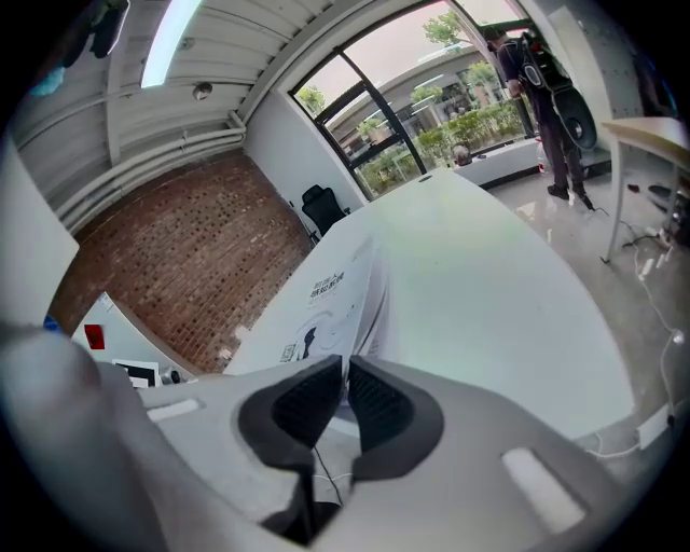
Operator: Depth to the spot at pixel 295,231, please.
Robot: 263 cm
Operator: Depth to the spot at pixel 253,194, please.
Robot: 213 cm
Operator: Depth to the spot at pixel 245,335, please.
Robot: 167 cm
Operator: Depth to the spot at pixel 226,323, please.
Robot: 154 cm
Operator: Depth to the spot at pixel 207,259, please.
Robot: 152 cm
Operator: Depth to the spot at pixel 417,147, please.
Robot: 173 cm
